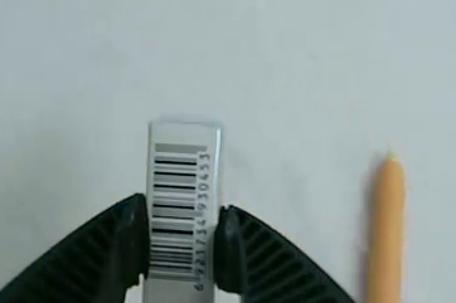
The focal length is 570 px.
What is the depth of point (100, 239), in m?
0.121
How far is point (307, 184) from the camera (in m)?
0.237
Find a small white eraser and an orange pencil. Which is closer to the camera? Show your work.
Small white eraser: at (183, 206), depth: about 13.5 cm
Orange pencil: at (386, 244), depth: about 22.4 cm
Depths: 13.5 < 22.4
Answer: small white eraser
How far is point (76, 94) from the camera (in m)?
0.255
